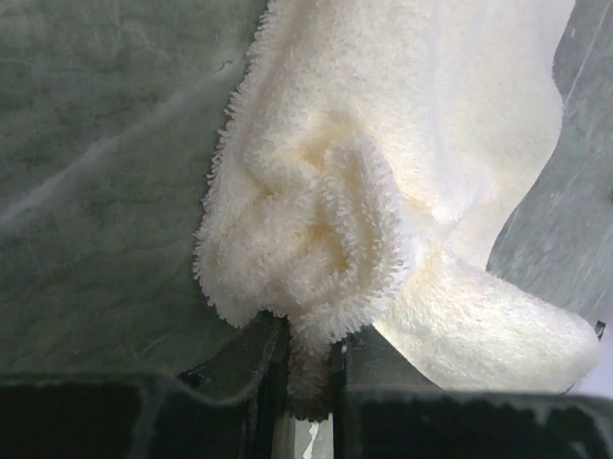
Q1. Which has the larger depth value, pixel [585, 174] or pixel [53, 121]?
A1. Pixel [585, 174]

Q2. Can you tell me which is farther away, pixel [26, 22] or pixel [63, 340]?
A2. Pixel [63, 340]

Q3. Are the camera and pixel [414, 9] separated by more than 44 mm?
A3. Yes

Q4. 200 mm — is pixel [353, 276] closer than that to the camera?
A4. Yes

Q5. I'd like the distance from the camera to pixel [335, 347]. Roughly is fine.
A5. 94 mm

